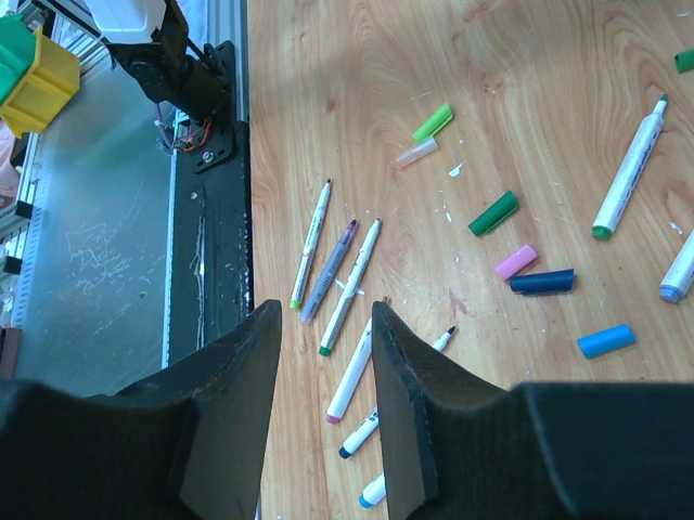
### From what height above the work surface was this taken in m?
approximately 0.323 m

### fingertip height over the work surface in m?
approximately 0.198 m

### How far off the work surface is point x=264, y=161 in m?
approximately 0.000 m

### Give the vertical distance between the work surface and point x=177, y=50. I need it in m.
approximately 0.103 m

